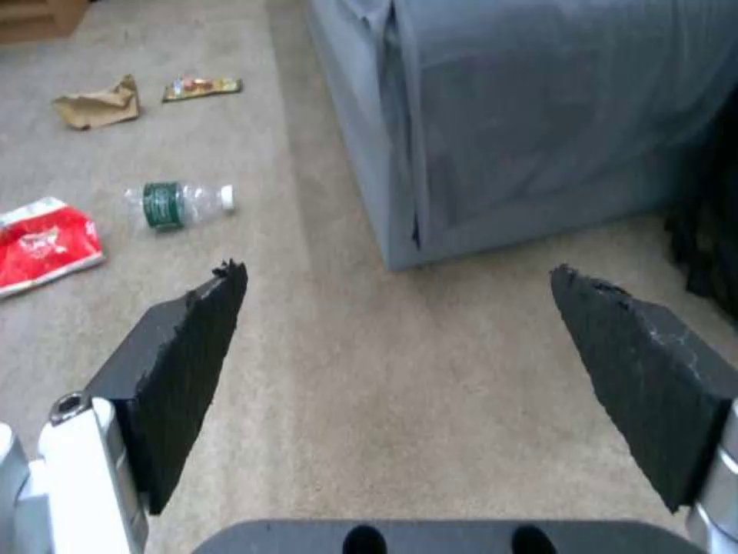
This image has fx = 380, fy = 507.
**Question:** please estimate depth for the surface at (68,278)
**Answer:** 62.5 centimeters

**Question:** For the surface at (45,345) and the surface at (120,169), which is farther from the camera?
**Answer:** The surface at (120,169)

**Question:** Please give distance of the surface at (436,168) from the surface at (445,413).
**Answer:** 22.7 centimeters

**Question:** Along the viewing direction, how far away is the surface at (445,413)?
**Answer:** 47.2 centimeters

**Question:** Distance from camera: which is greater, the surface at (312,95) or the surface at (608,436)?
**Answer:** The surface at (312,95)

**Question:** Find the depth of the surface at (436,168).
**Answer:** 42.6 centimeters

